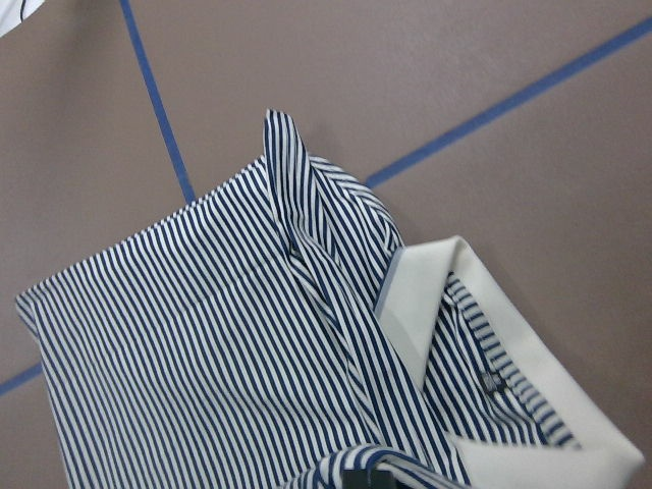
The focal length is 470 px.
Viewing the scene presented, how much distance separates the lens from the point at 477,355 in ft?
0.938

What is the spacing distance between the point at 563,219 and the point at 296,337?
19.1 cm

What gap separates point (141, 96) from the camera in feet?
1.464

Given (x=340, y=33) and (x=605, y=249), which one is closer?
(x=605, y=249)

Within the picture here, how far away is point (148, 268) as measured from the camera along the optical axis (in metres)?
0.388

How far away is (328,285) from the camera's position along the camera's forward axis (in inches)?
12.67

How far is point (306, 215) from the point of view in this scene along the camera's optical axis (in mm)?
343

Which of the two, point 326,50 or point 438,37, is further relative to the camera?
point 326,50

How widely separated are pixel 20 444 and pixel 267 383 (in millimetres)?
229

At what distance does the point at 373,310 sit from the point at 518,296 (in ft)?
0.298

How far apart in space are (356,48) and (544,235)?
0.685ft

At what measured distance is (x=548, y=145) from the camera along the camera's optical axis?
31.2cm

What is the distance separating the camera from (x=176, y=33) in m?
0.453

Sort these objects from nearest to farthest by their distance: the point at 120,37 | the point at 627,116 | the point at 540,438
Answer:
the point at 540,438, the point at 627,116, the point at 120,37

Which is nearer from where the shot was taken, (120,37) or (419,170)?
(419,170)

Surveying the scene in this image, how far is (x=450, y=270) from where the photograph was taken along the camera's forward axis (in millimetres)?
302

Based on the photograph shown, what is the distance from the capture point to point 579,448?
0.256 meters

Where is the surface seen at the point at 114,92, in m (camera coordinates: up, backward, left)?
(0.147, -0.459, 0.208)

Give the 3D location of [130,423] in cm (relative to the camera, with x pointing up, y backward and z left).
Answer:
(-13.7, -35.7, 14.9)

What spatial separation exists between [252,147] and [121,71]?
183 mm

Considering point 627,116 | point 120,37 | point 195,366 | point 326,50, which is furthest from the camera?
point 120,37

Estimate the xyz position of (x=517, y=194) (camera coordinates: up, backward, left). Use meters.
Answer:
(0.032, -0.310, -0.125)

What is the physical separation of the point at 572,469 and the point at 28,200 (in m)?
0.500
